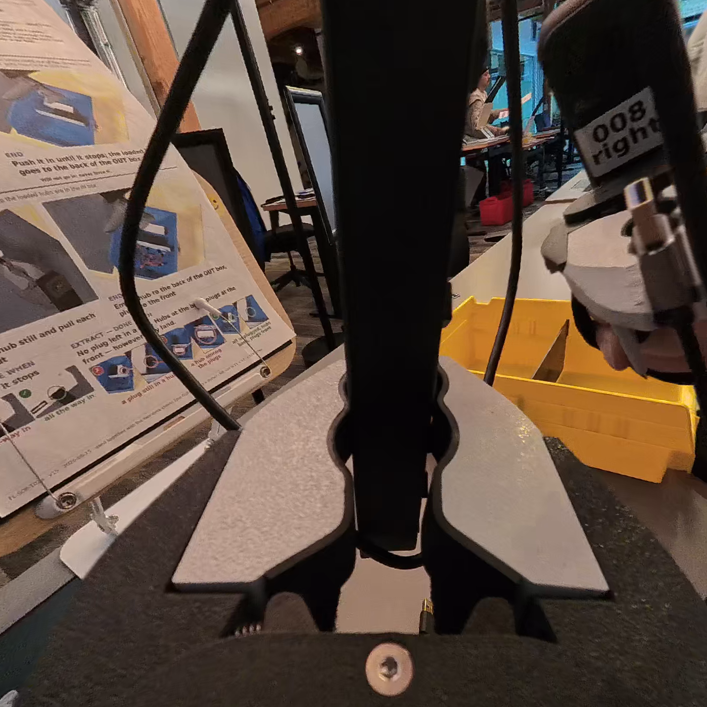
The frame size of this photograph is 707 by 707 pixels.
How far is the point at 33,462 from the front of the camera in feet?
0.988

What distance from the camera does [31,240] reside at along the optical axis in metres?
0.341

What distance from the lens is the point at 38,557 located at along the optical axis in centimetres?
148.1

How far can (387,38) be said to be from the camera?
0.057m

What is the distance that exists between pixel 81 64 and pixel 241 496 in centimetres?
51.4

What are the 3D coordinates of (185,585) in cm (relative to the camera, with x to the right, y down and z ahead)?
(-2.6, 3.7, 6.2)

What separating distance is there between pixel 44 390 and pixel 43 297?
72 millimetres

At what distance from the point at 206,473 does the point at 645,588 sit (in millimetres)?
82

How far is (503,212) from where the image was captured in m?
4.559

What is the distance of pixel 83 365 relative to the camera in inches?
13.36

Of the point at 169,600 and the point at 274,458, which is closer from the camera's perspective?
the point at 169,600

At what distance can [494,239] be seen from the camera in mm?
4175

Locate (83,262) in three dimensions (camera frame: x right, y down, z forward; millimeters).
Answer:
(-215, -70, 359)

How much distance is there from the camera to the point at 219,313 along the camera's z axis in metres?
0.425

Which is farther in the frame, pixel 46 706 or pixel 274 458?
pixel 274 458

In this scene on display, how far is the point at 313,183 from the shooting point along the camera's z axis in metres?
0.936

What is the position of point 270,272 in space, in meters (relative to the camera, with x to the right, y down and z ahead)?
(-0.858, -0.834, 4.546)

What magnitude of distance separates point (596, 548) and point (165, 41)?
3.396m

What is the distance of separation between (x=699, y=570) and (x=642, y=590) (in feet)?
1.103

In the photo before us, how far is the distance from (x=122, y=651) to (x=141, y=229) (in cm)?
40.5
